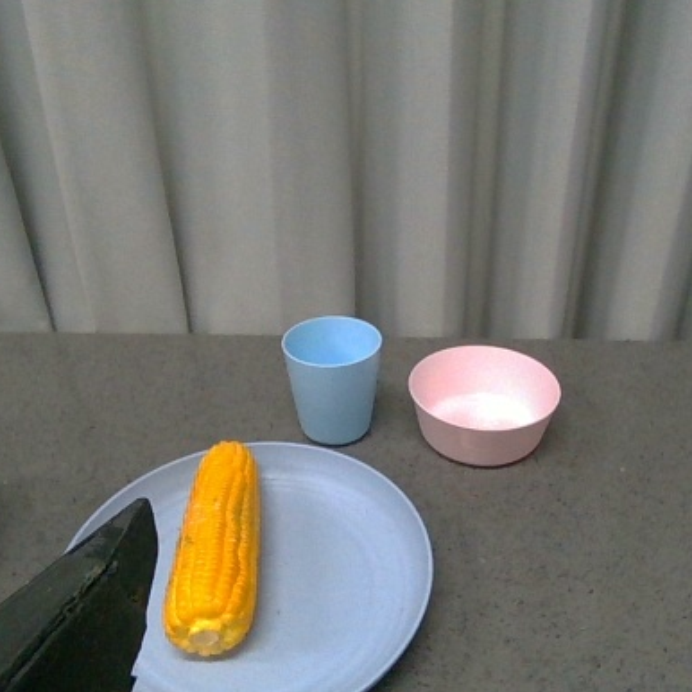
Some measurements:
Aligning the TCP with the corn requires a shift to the left.
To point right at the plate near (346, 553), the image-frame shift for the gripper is down.
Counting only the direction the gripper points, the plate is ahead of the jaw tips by 26.1 cm.
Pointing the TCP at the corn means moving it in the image down.
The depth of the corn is 37.9 cm.
